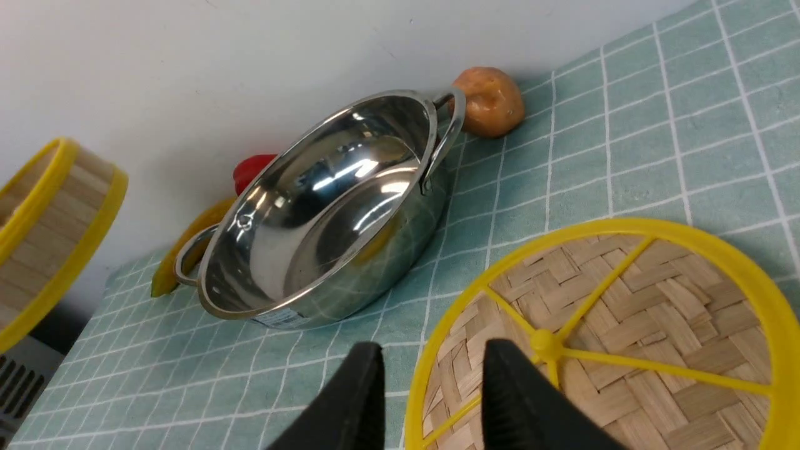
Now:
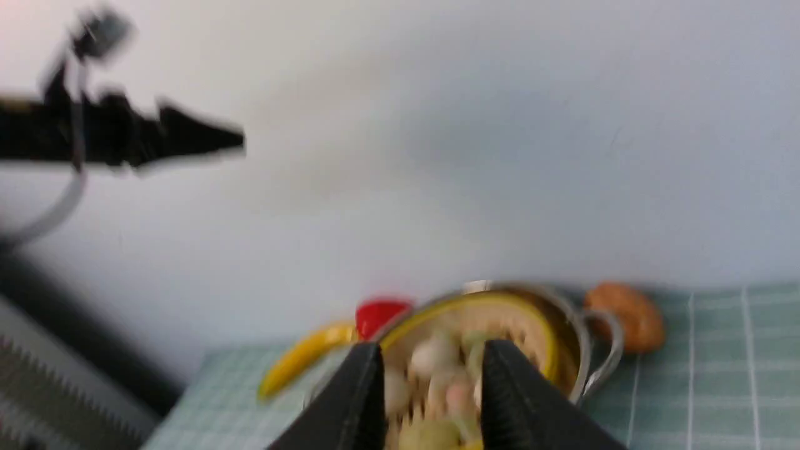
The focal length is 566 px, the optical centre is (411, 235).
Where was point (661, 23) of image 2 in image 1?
out of view
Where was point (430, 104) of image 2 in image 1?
out of view
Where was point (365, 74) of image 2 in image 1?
out of view
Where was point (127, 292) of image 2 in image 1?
hidden
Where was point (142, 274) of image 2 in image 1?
hidden
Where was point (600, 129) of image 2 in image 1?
out of view
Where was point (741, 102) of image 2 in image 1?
out of view
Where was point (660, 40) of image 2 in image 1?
out of view
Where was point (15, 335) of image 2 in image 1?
out of view
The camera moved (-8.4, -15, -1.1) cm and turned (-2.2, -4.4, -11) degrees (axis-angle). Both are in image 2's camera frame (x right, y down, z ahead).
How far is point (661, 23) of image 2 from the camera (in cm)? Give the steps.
In image 1: out of view, so can't triangulate
Depth by eye ~ 42.3 cm
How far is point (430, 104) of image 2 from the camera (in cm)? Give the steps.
In image 1: out of view, so can't triangulate
Depth by eye ~ 52.3 cm
